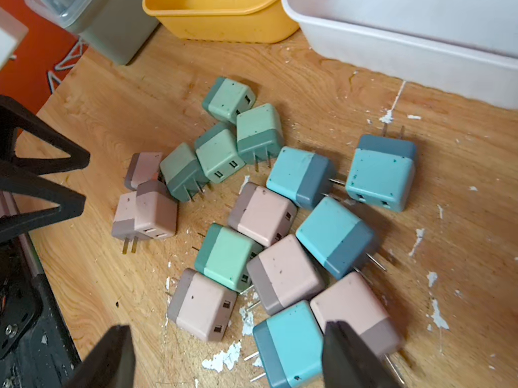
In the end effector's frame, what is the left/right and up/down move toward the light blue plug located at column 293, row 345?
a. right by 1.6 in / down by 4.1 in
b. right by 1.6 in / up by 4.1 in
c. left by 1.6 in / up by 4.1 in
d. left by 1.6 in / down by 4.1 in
a
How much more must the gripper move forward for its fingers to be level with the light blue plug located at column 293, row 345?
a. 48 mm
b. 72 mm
b
